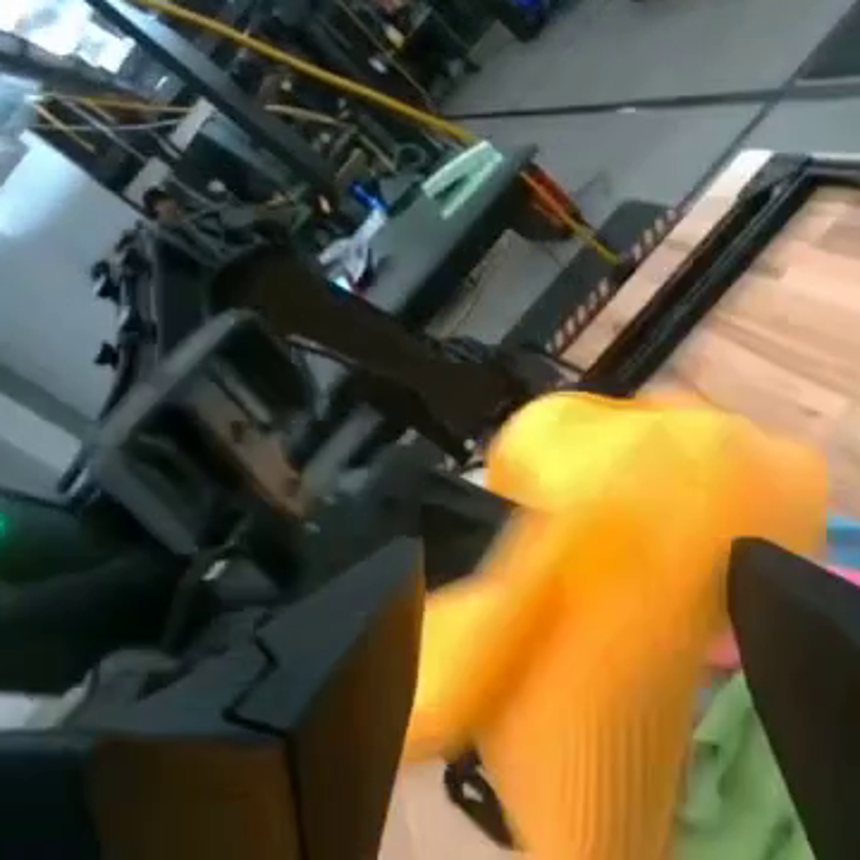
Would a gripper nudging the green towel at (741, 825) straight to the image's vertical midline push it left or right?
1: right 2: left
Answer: 2
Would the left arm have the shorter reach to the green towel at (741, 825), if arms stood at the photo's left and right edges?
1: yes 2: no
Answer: 2
